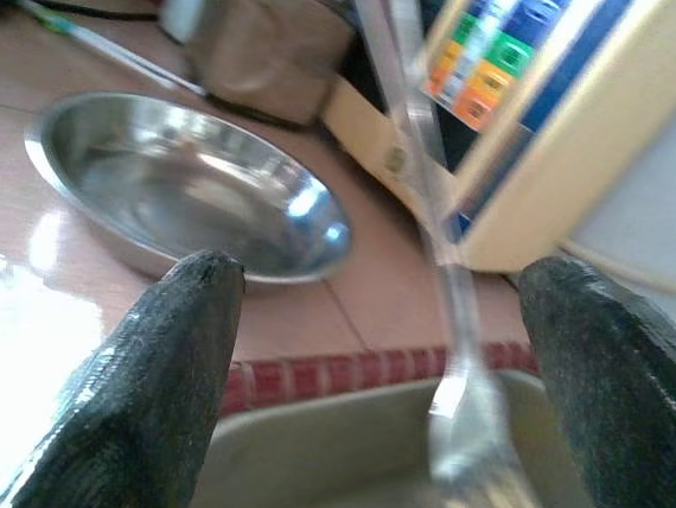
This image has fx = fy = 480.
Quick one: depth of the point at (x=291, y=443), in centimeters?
23.4
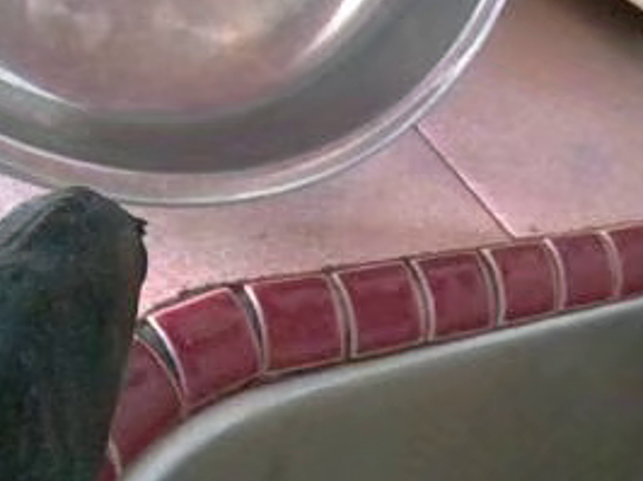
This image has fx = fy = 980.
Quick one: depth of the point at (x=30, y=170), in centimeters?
16.9
